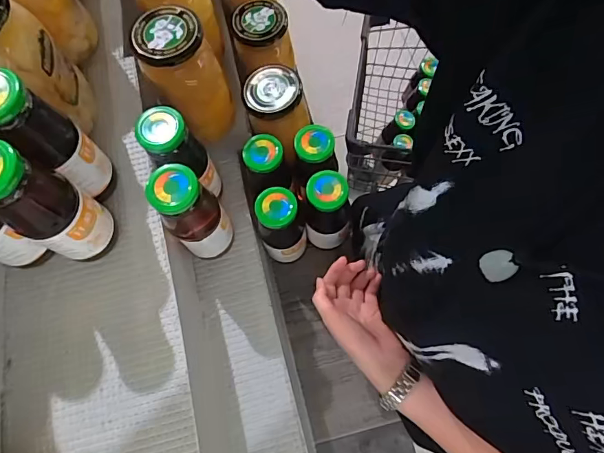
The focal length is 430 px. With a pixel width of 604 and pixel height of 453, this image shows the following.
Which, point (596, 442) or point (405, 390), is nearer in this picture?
point (596, 442)

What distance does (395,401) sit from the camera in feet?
1.404

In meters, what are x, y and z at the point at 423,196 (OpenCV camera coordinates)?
(0.090, -0.022, 0.319)

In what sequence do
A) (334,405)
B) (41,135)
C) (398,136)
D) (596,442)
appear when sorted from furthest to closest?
1. (398,136)
2. (334,405)
3. (41,135)
4. (596,442)

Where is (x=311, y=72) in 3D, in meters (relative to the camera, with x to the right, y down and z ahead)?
(0.034, -0.530, 1.491)

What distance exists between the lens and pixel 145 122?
42.8 cm

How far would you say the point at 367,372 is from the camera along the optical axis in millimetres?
441

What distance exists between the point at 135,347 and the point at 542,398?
35.1cm

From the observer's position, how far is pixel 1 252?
40.0 centimetres

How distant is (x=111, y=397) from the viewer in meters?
0.410

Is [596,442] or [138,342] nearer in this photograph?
[596,442]

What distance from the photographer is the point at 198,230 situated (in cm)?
47.0

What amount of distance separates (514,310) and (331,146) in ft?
0.959

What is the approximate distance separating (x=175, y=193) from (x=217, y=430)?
0.276 meters

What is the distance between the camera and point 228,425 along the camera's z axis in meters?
0.492

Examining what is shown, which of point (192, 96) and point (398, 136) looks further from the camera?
point (398, 136)

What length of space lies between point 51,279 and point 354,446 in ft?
1.365

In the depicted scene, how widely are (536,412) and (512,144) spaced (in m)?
0.167

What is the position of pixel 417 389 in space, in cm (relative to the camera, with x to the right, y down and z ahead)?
(11.4, 16.0, 42.7)

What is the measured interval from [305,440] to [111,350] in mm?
230

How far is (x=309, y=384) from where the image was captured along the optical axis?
588mm

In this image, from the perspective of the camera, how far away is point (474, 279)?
1.037 ft

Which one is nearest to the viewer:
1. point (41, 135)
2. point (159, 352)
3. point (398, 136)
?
point (41, 135)
